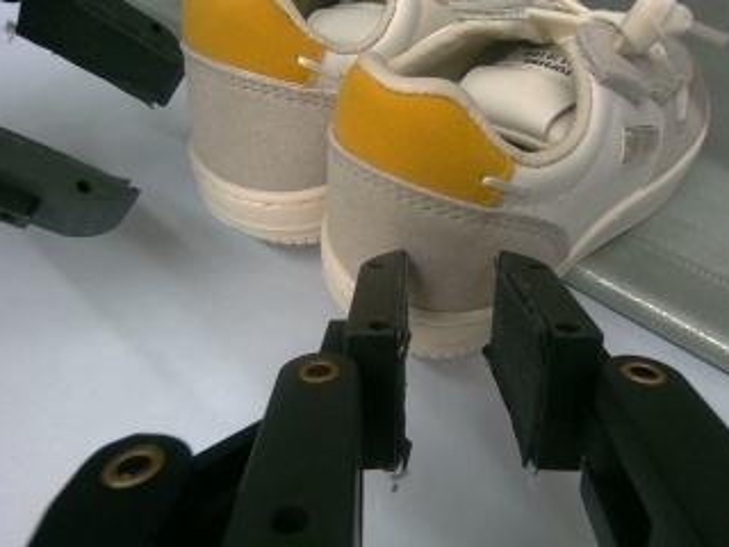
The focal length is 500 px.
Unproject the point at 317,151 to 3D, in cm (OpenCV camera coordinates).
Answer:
(-1.2, -3.2, 13.2)

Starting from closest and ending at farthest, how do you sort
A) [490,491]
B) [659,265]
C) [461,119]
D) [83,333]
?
[461,119]
[490,491]
[659,265]
[83,333]

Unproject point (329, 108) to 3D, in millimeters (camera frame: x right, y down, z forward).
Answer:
(-8, -41, 123)

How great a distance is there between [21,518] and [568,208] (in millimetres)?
162

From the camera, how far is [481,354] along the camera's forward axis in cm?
14.8

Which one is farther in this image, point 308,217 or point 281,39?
point 308,217

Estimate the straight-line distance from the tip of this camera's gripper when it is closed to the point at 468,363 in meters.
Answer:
0.043

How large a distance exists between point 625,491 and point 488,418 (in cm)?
7.6

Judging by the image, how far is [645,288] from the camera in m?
0.144

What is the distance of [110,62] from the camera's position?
146 millimetres

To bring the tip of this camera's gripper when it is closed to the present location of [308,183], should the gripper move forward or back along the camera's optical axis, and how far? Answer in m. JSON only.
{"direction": "forward", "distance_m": 0.027}

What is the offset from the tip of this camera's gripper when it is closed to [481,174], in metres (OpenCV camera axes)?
(0.002, -0.025, -0.031)

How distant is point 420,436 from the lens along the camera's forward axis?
13.7 centimetres

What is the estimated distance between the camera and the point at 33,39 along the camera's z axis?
141 mm

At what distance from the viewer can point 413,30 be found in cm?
11.4

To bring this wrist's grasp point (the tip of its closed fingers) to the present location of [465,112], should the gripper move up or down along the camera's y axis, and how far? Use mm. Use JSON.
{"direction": "up", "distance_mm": 33}

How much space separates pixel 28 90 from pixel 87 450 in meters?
0.192

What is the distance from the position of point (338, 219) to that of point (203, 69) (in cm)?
5.6

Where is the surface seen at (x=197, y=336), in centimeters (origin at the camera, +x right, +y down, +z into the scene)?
(-5.4, 2.0, 16.5)

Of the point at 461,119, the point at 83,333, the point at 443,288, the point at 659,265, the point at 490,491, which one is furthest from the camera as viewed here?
the point at 83,333

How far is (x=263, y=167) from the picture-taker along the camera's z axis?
5.30 inches

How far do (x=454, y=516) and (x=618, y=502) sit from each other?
71mm

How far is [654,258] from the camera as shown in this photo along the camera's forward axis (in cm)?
15.3

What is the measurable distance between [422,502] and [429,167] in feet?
0.298

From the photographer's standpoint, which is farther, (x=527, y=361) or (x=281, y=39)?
(x=281, y=39)

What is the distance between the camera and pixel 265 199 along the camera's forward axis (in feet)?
0.462
